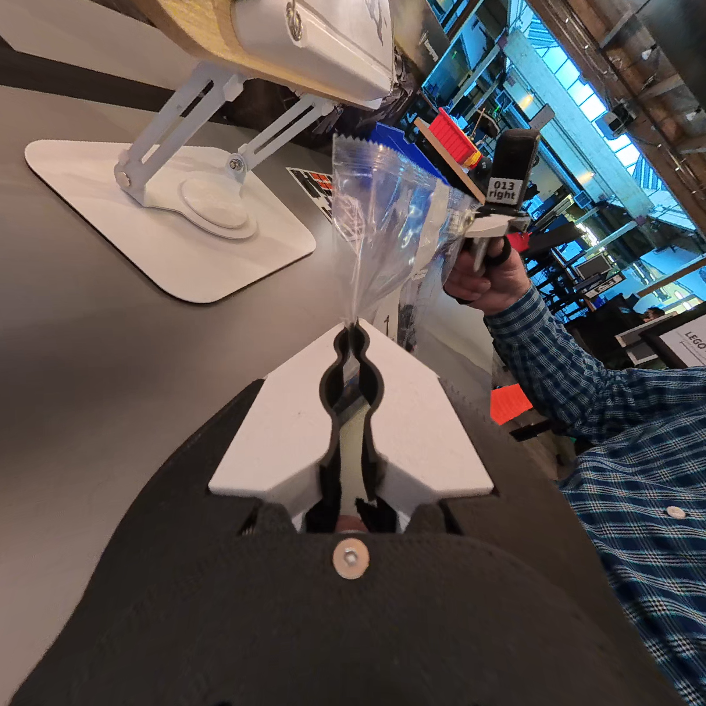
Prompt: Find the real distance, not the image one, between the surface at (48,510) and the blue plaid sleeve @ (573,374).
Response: roughly 58.4 centimeters

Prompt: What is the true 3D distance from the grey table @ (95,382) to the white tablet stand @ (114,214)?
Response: roughly 14.3 centimeters

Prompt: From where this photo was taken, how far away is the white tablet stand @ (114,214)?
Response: roughly 22.8 centimeters

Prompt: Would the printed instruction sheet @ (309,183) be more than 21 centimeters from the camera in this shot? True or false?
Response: true

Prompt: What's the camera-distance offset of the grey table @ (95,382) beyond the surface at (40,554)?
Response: roughly 4.3 centimeters

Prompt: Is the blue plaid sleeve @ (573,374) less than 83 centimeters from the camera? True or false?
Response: true

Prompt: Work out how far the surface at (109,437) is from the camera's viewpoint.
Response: roughly 16.0 centimeters

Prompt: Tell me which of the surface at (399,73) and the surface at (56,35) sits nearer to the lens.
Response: the surface at (56,35)

